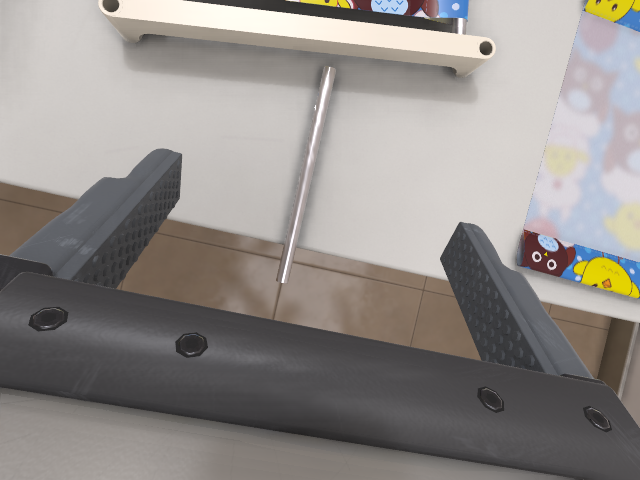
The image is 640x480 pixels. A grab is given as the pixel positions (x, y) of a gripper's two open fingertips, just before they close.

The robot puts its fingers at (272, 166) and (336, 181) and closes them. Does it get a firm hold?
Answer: Yes

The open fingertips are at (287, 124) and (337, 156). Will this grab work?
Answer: Yes

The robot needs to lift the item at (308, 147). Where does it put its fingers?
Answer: [[283, 171], [325, 181]]

